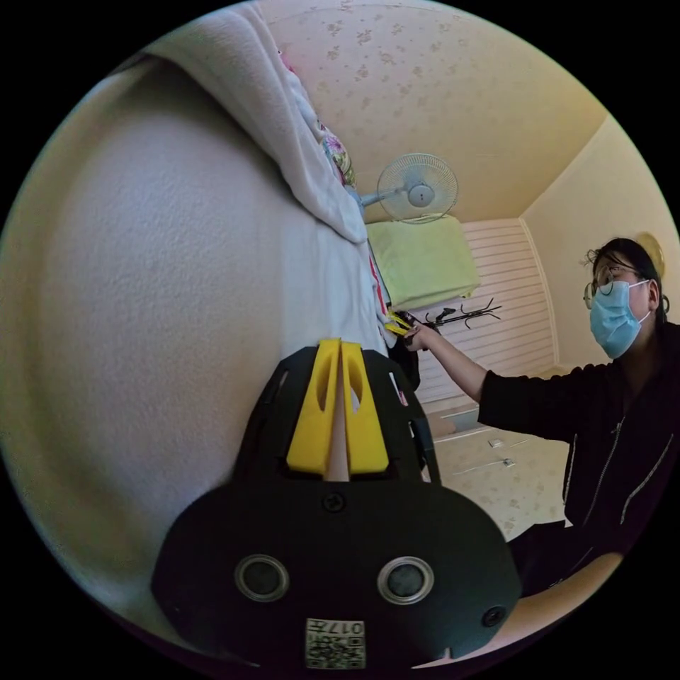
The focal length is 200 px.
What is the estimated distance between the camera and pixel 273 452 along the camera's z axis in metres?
0.063

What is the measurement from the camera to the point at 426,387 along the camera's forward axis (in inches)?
88.40

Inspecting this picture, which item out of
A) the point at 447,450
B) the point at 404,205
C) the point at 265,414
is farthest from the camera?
the point at 447,450

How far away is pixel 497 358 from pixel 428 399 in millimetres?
1029

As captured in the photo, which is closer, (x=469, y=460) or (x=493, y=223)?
(x=469, y=460)

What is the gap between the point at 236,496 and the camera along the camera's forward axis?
4.4cm

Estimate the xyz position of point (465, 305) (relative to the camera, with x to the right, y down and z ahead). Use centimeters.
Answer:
(139.2, -46.8, 199.3)

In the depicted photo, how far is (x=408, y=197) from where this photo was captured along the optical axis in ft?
2.816

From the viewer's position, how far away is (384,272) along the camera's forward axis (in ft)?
5.933

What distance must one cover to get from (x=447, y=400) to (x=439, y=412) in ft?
0.579

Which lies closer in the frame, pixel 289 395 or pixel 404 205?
pixel 289 395

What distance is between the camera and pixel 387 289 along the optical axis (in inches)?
71.51

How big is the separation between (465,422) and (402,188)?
208.3 cm

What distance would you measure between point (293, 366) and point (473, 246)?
2762mm

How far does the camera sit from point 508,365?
203.5 cm

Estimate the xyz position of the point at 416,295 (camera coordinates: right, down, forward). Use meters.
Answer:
(0.712, -0.500, 1.815)

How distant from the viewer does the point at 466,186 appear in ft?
4.111

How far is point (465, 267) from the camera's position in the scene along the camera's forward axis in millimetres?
1770

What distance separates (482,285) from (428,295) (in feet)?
2.742

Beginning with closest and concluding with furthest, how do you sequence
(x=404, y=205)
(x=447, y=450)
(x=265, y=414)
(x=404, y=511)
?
(x=404, y=511)
(x=265, y=414)
(x=404, y=205)
(x=447, y=450)

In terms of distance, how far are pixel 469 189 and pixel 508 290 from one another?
1.341m

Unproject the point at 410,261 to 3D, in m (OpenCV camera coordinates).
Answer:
(0.657, -0.836, 1.780)

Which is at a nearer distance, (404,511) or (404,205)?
(404,511)
